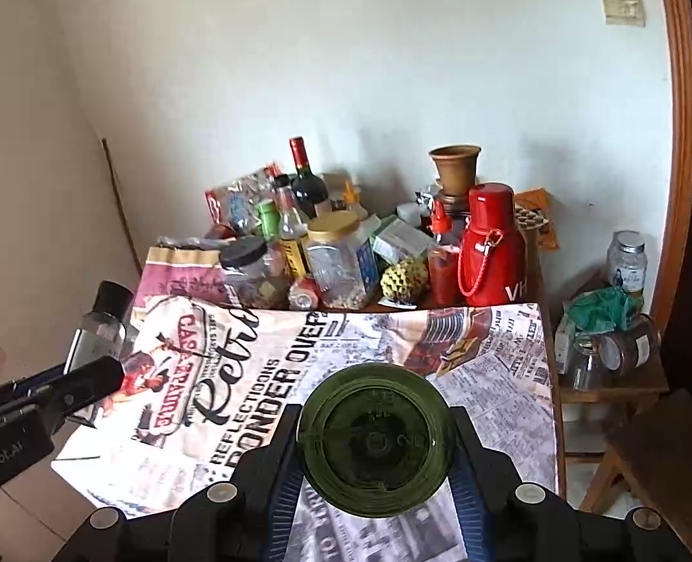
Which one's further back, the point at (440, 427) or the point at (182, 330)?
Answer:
point at (182, 330)
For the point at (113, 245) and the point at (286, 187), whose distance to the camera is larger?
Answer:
point at (113, 245)
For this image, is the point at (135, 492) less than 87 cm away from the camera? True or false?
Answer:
True
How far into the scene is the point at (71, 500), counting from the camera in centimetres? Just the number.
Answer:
81.5
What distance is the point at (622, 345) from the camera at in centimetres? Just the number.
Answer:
66.0
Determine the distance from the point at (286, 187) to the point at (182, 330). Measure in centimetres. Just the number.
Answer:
32.4
